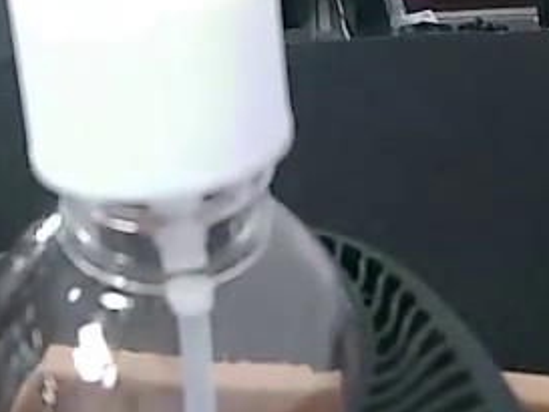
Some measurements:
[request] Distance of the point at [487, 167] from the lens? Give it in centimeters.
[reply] 23
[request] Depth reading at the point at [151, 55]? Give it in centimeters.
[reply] 8
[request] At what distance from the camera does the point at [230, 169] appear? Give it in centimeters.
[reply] 9
